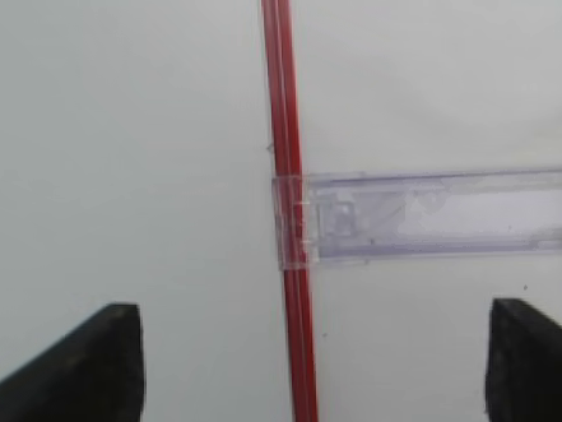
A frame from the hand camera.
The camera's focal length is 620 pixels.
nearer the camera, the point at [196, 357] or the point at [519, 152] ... The point at [519, 152]
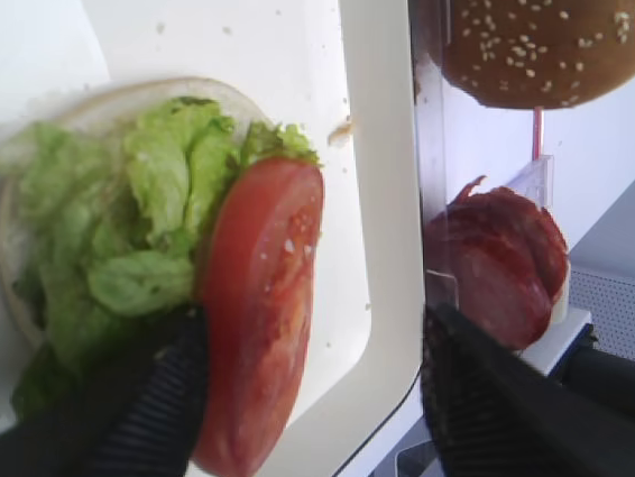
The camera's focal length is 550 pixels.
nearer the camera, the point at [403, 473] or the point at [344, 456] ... The point at [344, 456]
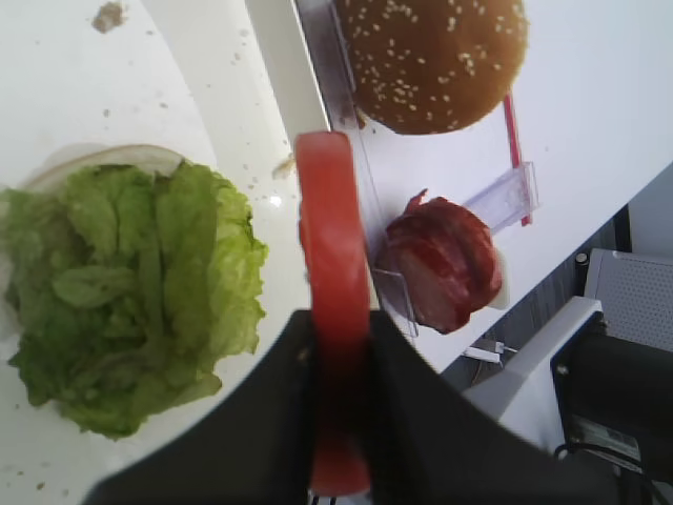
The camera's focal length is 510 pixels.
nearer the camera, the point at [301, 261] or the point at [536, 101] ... The point at [301, 261]
